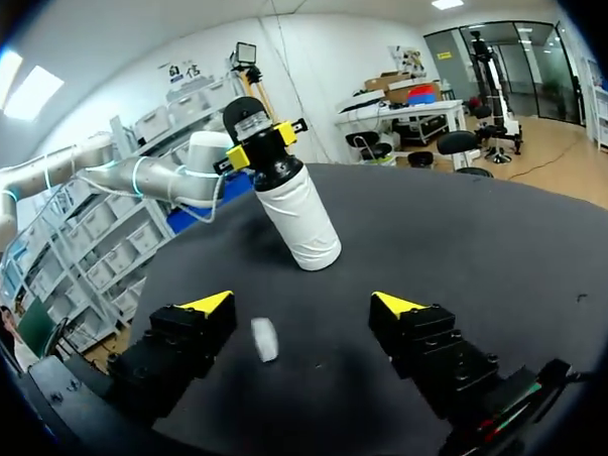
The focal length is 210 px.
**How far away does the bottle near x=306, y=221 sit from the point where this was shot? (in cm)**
23.0

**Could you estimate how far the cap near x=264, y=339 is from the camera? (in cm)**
18.5

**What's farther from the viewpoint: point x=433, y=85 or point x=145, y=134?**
point x=433, y=85

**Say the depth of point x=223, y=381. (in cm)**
16.4

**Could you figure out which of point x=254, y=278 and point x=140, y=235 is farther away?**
point x=140, y=235

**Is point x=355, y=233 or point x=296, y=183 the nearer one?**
point x=296, y=183

